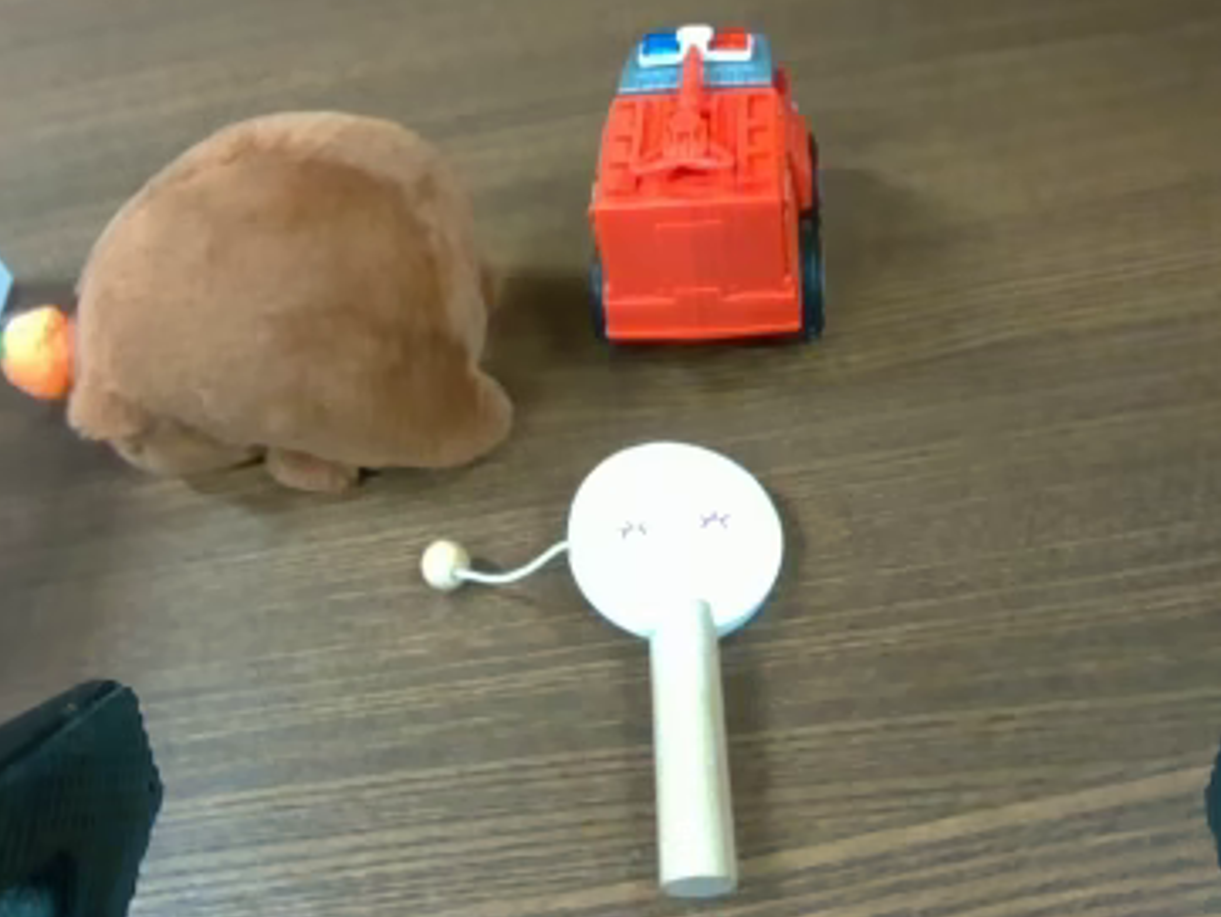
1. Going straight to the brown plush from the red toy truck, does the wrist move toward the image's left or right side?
left
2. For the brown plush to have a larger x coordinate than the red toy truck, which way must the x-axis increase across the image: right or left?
left
